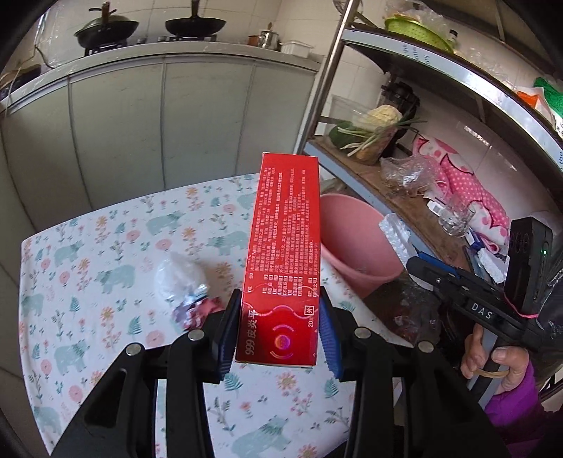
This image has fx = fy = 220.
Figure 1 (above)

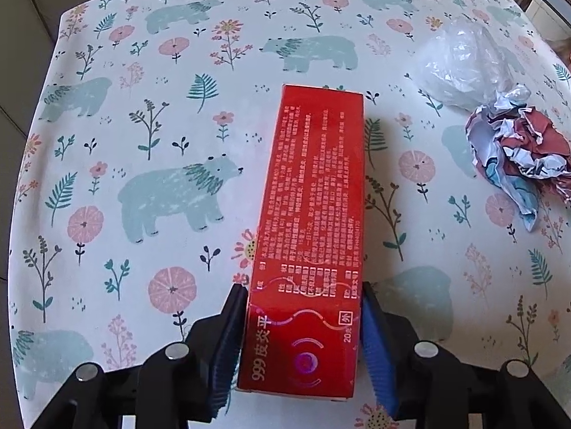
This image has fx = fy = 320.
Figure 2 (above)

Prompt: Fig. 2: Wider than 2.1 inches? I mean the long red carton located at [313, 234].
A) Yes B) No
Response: B)

